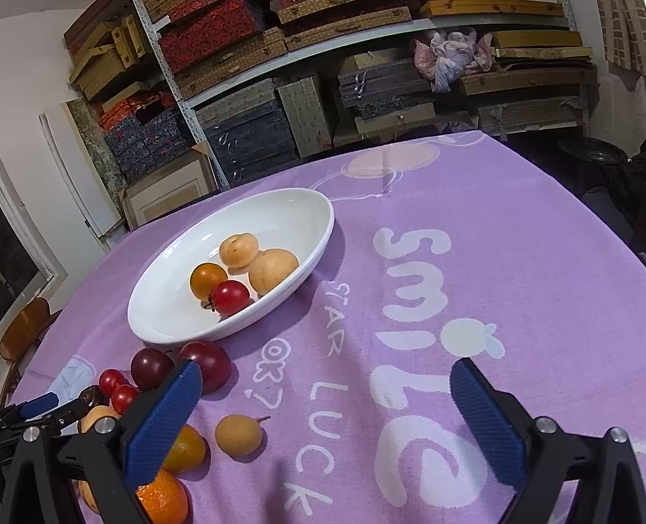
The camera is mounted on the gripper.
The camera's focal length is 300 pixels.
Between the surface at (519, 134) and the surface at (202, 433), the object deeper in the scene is the surface at (519, 134).
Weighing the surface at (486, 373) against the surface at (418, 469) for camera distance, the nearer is the surface at (418, 469).
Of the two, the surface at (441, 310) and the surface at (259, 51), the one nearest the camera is the surface at (441, 310).
